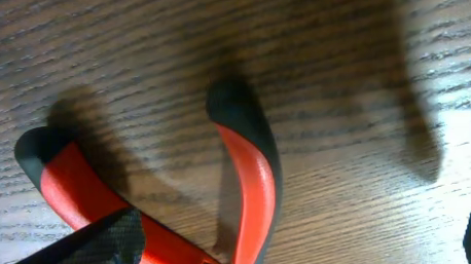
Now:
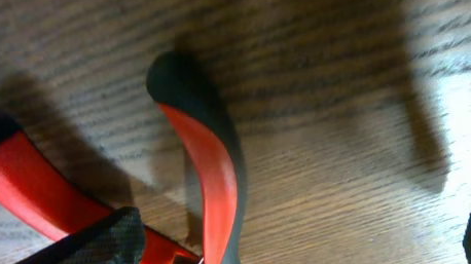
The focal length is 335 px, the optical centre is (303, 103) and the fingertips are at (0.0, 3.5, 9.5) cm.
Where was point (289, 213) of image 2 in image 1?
[313, 227]
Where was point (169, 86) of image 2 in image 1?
[225, 108]
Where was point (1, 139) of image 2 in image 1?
[58, 148]
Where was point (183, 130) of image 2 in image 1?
[233, 147]
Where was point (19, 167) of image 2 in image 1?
[69, 175]
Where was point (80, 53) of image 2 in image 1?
[140, 72]
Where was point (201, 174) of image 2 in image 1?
[243, 188]
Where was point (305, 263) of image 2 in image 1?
out of view
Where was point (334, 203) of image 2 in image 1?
[357, 219]
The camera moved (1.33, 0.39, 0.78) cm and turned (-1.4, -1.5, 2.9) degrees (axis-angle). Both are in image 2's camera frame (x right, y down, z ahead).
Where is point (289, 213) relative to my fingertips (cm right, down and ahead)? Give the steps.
Same point in image 1: (313, 227)
Lens distortion: small
Corrected for the turn = (313, 227) rotated by (1.4, 1.5, -2.9) degrees = (328, 217)
Disparity in x = 328 - 289 = 39 px
Pixels from centre = 328 - 303 = 25 px
Depth = (focal length * move right - pixels from centre * move ahead) / disparity = (335 * 1.33 - 25 * 0.78) / 39 = (445.55 - 19.5) / 39 = 426.05 / 39 = 10.9 cm
Right of the camera = (x - centre x) * depth / focal length = (289 - 303) * 10.9 / 335 = -0.5 cm
Down from the camera = (y - centre y) * depth / focal length = (213 - 103) * 10.9 / 335 = 3.6 cm
Offset = (right, down, depth) - fingertips = (-0.5, 3.6, 10.9) - (0.0, 3.5, 9.5) = (-0.5, 0.1, 1.4) cm
Would the fingertips close on that exact spot? maybe
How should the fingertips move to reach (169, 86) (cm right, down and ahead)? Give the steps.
Same point in image 1: (225, 108)
Lens distortion: small
Corrected for the turn = (225, 108) rotated by (1.4, 1.5, -2.9) degrees = (234, 104)
Disparity in x = 234 - 169 = 65 px
Pixels from centre = 234 - 303 = -69 px
Depth = (focal length * move right - pixels from centre * move ahead) / disparity = (335 * 1.33 - (-69) * 0.78) / 65 = (445.55 - (-53.82)) / 65 = 499.37 / 65 = 7.7 cm
Right of the camera = (x - centre x) * depth / focal length = (169 - 303) * 7.7 / 335 = -3.1 cm
Down from the camera = (y - centre y) * depth / focal length = (86 - 103) * 7.7 / 335 = -0.4 cm
Offset = (right, down, depth) - fingertips = (-3.1, -0.4, 7.7) - (0.0, 3.5, 9.5) = (-3.1, -3.9, -1.8) cm
Would the fingertips close on that exact spot? no
